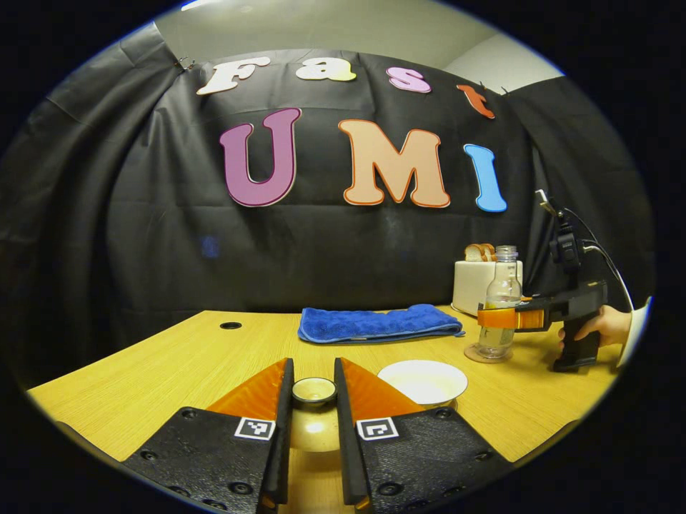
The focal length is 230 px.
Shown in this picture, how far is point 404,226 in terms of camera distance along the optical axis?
2.110ft

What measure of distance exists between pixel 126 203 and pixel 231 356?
0.57m

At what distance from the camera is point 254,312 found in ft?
2.05

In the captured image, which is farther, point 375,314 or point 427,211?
point 427,211

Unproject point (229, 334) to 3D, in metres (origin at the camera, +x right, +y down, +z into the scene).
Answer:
(-0.231, 0.183, 0.405)

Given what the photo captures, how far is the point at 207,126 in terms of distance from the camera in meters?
0.54

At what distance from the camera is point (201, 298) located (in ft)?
1.90

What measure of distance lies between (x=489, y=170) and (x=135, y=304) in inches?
50.52

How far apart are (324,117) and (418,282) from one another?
65.3cm

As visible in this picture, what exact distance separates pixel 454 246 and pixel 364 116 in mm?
558

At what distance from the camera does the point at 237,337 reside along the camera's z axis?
395 mm

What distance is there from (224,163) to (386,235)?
1.757 ft

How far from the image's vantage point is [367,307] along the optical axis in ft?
2.13

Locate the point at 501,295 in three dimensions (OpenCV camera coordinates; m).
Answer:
(0.243, 0.062, 0.282)

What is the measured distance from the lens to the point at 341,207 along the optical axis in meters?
0.63

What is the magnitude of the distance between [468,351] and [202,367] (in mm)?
422

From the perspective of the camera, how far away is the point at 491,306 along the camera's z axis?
292mm

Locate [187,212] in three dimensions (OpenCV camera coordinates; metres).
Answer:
(-0.446, -0.153, 0.543)

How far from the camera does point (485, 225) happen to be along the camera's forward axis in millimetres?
664

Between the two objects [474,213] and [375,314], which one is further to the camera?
[474,213]
